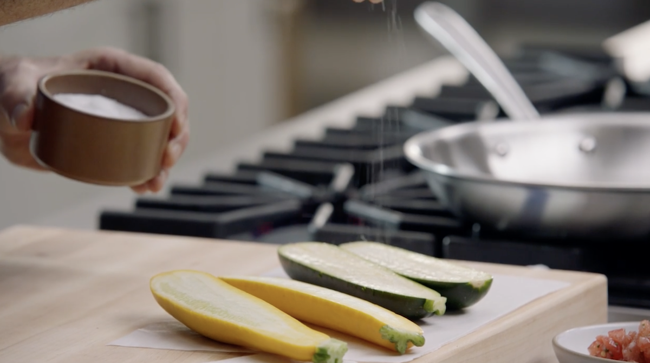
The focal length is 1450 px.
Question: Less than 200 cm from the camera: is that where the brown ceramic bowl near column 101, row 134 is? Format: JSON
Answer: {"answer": true}

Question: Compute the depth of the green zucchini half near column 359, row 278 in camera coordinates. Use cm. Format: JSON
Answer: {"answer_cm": 102.3}

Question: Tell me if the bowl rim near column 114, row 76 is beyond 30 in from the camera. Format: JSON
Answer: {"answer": true}

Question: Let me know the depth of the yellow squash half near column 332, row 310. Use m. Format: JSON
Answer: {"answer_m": 0.977}

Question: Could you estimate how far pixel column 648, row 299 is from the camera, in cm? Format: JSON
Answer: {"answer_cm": 117.0}

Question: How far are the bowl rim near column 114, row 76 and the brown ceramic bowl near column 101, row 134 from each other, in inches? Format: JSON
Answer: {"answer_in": 3.6}

